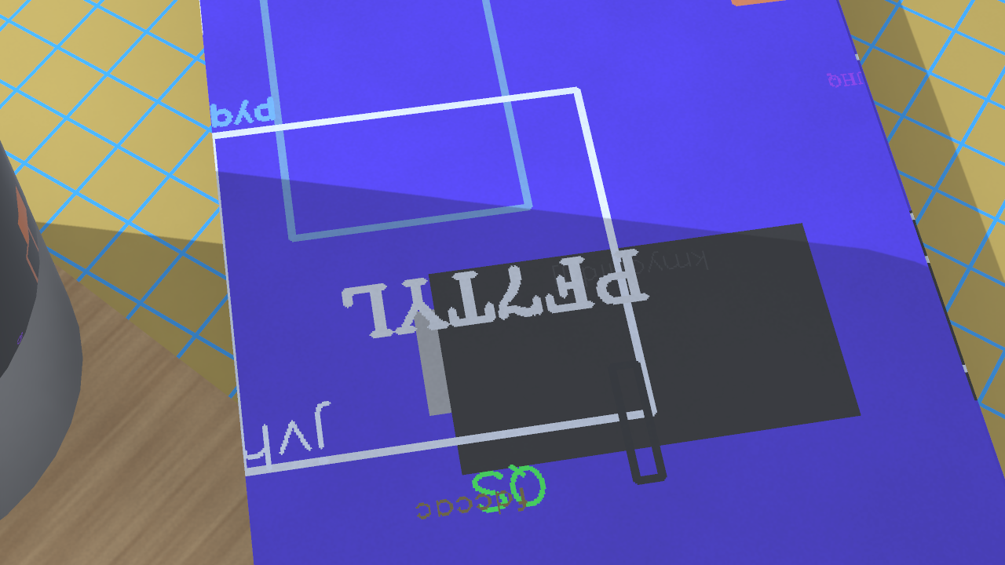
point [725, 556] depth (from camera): 293mm
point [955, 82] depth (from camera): 384mm
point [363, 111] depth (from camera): 341mm
